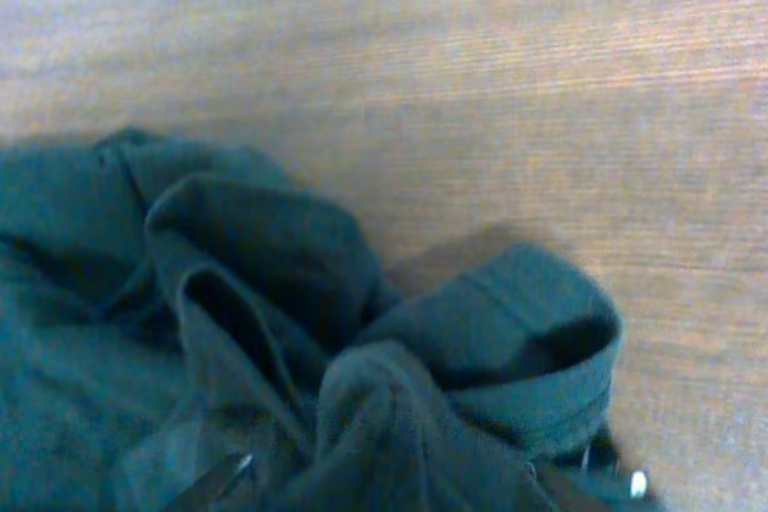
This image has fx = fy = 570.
1. Would the fabric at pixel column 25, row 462 remain out ahead of the end effector after it moves 3 inches forward?
A) Yes B) No
A
2. Horizontal alignment with the fabric requires moving which way, left or right?
A) left B) right
A
